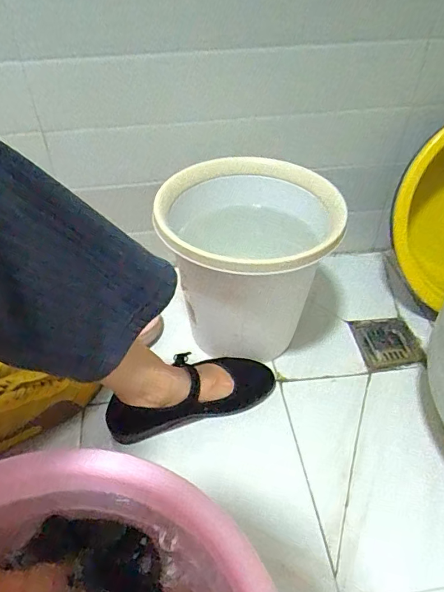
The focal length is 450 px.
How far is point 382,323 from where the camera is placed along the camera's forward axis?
0.794 metres

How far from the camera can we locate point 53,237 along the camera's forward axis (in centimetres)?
37.0

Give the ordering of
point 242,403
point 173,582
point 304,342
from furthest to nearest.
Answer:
1. point 304,342
2. point 242,403
3. point 173,582

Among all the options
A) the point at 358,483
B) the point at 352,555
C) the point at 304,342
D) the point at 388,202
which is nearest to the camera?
the point at 352,555

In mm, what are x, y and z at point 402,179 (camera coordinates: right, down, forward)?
(327, -211, 813)

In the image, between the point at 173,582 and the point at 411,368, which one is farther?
the point at 411,368

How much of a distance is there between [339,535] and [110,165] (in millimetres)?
626

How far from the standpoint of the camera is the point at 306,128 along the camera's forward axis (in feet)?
2.371

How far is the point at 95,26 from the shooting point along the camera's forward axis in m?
0.525

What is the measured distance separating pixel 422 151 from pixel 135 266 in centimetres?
58.2

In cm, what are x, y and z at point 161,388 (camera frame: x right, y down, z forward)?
(-7.5, 11.4, 55.2)

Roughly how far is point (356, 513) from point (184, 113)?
23.40 inches

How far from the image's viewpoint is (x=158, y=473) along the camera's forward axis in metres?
0.452

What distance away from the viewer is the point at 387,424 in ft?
2.130

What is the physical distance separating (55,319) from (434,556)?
50.2 centimetres

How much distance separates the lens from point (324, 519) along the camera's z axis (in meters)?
0.551

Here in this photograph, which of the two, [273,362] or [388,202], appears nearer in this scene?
[273,362]

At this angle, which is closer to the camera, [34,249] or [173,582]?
[34,249]

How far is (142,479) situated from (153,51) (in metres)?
0.528

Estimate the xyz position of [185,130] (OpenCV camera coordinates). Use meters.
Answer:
(-0.055, -0.253, 0.687)

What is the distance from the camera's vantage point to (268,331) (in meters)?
0.624

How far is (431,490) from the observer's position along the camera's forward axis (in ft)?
1.895

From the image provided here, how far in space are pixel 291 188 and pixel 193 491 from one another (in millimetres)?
451
